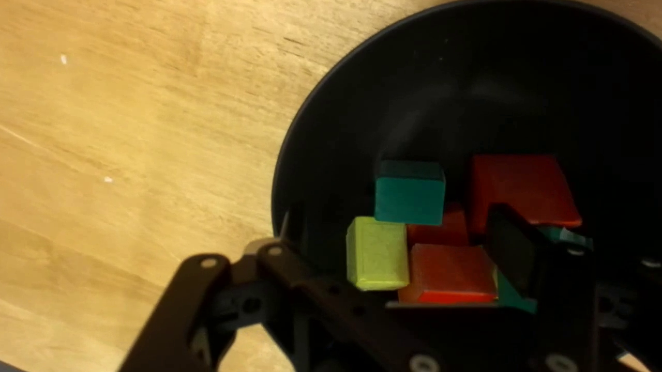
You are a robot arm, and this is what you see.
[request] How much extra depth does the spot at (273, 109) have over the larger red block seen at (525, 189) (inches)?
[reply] 1.6 inches
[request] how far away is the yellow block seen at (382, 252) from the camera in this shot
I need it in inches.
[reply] 7.5 inches
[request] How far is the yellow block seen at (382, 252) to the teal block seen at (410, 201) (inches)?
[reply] 1.2 inches
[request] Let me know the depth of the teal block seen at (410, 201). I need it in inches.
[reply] 7.4 inches
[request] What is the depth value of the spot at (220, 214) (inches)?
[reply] 9.7 inches
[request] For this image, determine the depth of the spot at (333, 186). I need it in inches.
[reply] 7.9 inches
